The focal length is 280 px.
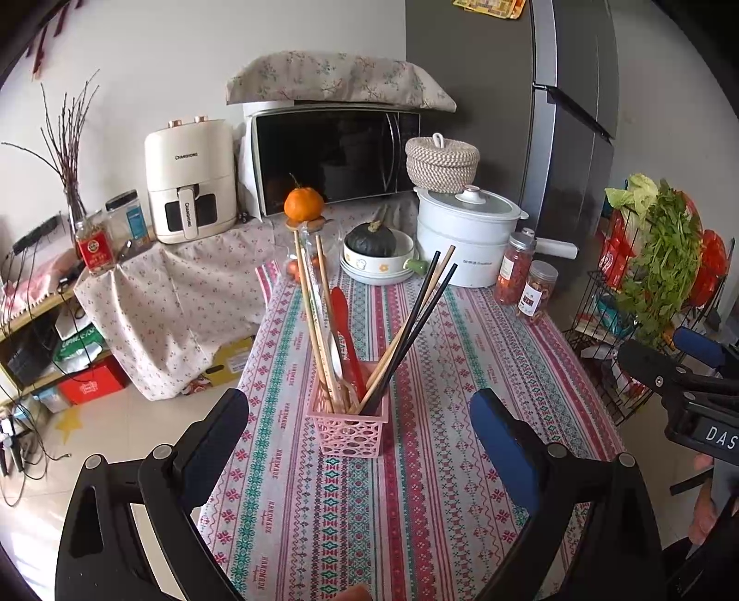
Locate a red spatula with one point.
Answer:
[344, 324]

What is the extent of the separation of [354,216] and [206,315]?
510 mm

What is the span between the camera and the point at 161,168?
18.53 inches

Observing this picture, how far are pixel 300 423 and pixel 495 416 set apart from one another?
0.314m

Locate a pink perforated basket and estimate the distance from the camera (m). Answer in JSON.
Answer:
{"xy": [352, 430], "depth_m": 0.280}

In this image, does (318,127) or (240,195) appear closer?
(318,127)

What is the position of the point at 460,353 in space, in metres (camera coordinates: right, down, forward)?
(0.167, 0.070, 0.456)

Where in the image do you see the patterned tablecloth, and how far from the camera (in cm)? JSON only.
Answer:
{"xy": [444, 463], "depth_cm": 30.5}

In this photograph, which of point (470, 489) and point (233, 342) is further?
point (233, 342)

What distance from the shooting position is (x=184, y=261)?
23.60 inches

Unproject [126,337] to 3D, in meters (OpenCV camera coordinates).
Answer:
(-0.615, 0.066, 0.553)

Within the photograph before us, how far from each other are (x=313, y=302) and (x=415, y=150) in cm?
45.3

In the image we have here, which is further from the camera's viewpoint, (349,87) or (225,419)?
(349,87)

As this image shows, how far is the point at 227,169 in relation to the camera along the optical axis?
0.587 meters

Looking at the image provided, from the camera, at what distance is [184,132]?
0.449 m

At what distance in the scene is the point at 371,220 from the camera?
0.833 m

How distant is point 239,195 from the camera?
656 mm

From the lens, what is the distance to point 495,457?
84mm

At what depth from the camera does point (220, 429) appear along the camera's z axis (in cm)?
8.2

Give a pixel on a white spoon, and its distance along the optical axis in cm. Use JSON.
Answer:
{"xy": [335, 347], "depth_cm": 27.8}

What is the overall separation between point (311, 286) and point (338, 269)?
394 millimetres
